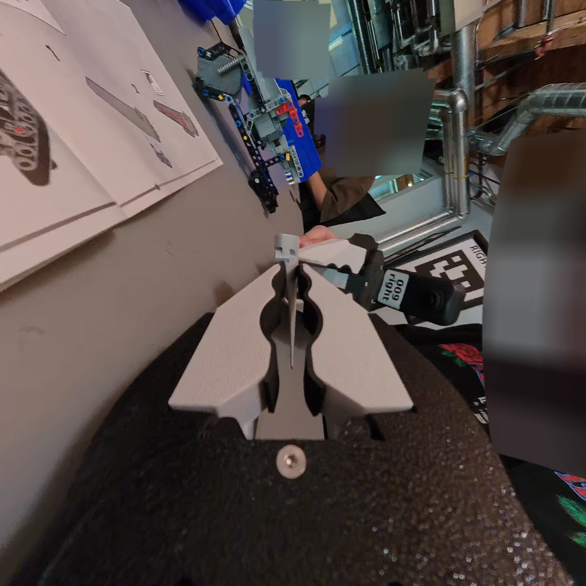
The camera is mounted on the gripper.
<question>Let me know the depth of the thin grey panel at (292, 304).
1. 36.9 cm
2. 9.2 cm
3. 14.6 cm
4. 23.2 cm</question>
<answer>3</answer>
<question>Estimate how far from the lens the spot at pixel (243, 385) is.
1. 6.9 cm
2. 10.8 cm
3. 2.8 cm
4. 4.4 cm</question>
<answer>1</answer>
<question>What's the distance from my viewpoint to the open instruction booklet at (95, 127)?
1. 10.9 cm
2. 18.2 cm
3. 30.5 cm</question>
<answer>1</answer>
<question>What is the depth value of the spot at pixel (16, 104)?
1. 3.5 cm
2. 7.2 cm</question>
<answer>2</answer>
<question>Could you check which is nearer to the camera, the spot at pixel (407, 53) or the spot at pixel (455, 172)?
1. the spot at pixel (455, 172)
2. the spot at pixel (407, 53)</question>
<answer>1</answer>
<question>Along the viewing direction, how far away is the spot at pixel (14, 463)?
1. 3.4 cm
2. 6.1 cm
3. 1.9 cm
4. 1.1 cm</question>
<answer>2</answer>
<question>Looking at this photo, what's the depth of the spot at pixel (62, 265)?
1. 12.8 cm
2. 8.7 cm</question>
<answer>2</answer>
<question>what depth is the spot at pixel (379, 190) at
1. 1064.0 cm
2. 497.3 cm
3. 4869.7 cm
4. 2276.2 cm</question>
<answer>2</answer>
